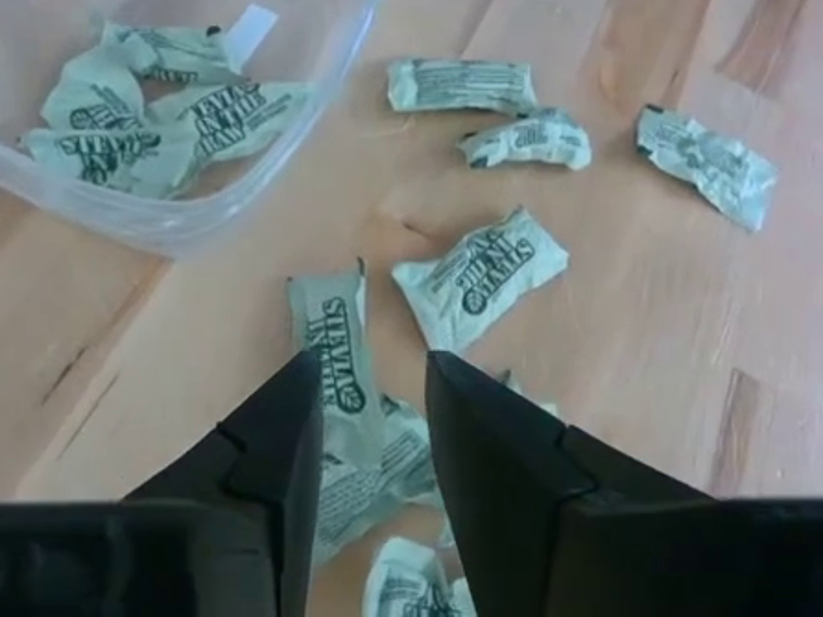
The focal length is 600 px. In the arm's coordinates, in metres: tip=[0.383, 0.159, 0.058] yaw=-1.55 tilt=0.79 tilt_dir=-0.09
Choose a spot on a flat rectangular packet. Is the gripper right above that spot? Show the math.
Flat rectangular packet: at (333, 329)
Spot straight below the gripper: (344, 439)
Gap right in the image ~ -0.003 m
Gap up in the image ~ 0.030 m
Image right, in the arm's axes = (cos(yaw), sin(yaw)) = (cos(-1.55), sin(-1.55)) = (0.021, -1.000)
Image up, in the arm's axes = (-sin(yaw), cos(yaw)) = (1.000, 0.021)
Move = gap right * image right + gap up * image up = -0.003 * (0.021, -1.000) + 0.030 * (1.000, 0.021) = (0.030, 0.004) m
Target = tip + move = (0.383, 0.159) + (0.030, 0.004) = (0.413, 0.163) m
Length of the move = sqrt(0.030**2 + 0.004**2) = 0.030 m
Lined up (within 0.02 m)? 0.030 >= 0.02, so no
